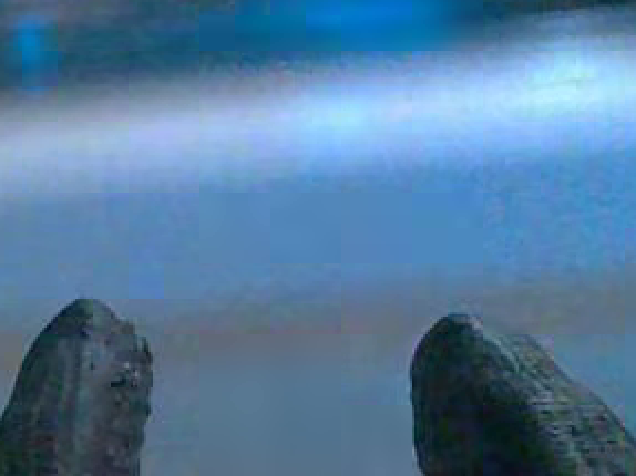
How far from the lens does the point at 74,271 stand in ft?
0.584

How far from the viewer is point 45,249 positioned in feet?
0.580

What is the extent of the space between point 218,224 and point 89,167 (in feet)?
0.091

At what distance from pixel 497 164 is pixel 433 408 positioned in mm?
89

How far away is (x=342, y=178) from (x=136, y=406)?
0.309 ft

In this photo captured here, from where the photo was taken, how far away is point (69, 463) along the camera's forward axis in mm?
69

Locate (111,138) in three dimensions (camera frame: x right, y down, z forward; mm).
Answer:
(-40, -20, 174)

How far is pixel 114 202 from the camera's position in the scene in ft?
0.574

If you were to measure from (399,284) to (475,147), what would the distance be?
31mm

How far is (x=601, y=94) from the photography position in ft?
0.577

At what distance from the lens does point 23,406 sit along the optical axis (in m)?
0.076

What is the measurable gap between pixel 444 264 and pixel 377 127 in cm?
3.1

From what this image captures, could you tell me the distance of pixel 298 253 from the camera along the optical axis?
0.591ft

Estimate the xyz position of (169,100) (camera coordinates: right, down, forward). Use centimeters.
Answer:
(-3.0, -2.7, 17.9)

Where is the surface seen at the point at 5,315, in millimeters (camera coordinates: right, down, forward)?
(-66, 16, 182)

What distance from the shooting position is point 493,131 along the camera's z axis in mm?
176

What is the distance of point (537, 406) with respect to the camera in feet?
0.259
